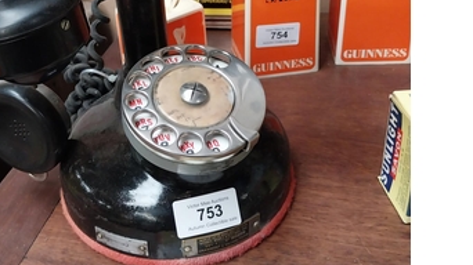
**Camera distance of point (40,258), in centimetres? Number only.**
56.0

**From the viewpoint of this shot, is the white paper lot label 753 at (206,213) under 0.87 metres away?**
yes

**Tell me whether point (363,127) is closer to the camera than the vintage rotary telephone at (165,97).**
no

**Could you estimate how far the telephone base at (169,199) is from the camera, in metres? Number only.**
0.524

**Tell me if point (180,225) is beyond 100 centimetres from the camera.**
no

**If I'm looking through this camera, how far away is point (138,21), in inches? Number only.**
22.9

